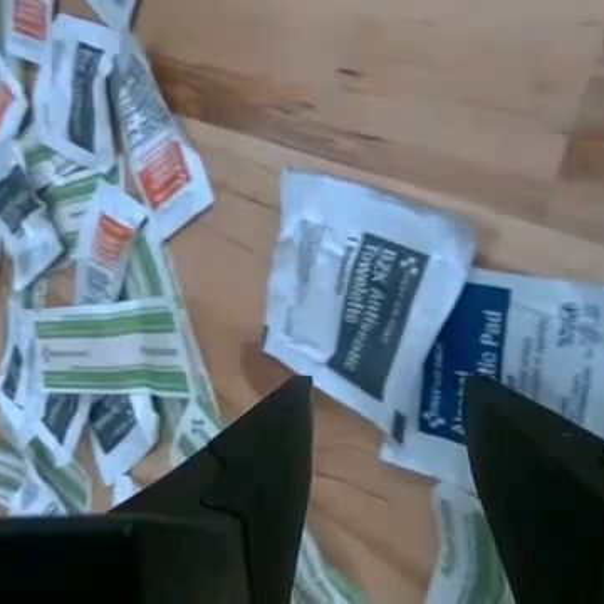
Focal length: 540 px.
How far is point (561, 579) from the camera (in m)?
0.068
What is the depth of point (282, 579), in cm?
7.7
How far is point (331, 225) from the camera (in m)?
0.139
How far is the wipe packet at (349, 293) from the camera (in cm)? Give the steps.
Physical size ≈ 5.3 cm
Opposite edges: (317, 383), (387, 193)
Apparent size = √((387 - 317)² + (383 - 193)²) = 202 px
Distance from the camera = focal length · physical size / apparent size = 540 · 5.3 / 202 = 14.2 cm
